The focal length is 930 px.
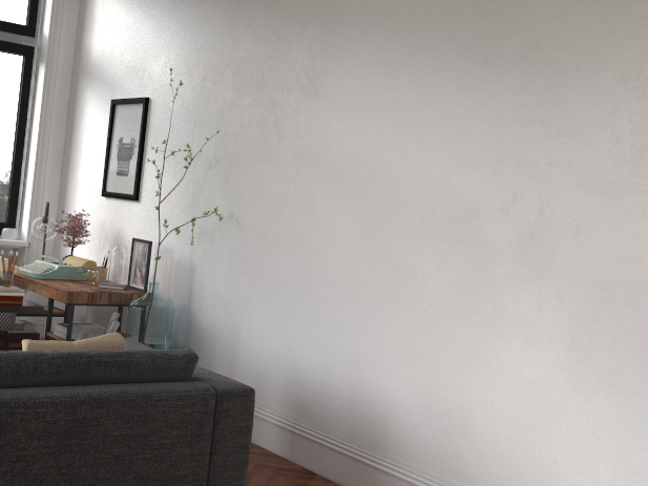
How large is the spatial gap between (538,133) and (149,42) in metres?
4.08

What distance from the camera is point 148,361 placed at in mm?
4097

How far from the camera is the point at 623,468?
376 centimetres

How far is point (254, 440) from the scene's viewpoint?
581 centimetres

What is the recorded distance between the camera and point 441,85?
4.70 meters

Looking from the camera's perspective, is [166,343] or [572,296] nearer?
[572,296]

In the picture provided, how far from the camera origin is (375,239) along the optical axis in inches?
198

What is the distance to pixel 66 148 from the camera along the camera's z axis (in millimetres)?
8516

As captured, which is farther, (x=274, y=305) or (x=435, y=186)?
(x=274, y=305)

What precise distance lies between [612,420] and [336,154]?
2269mm

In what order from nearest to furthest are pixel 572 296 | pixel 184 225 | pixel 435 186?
1. pixel 572 296
2. pixel 435 186
3. pixel 184 225

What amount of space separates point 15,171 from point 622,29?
6.22 meters

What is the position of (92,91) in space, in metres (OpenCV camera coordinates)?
(-2.02, -1.32, 8.13)

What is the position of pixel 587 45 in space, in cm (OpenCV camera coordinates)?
(115, -86, 400)

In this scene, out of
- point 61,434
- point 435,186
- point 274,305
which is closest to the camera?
point 61,434

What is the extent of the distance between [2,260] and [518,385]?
3.09m

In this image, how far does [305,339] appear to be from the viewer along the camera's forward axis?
5.49 meters

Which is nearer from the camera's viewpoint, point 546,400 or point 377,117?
point 546,400

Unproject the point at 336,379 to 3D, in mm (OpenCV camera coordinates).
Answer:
(71, 761, 5234)

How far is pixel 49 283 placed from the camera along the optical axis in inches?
262

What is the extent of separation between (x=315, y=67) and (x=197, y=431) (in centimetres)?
244

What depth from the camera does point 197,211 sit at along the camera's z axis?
6.57 m

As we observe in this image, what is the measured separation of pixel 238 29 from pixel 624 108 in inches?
125
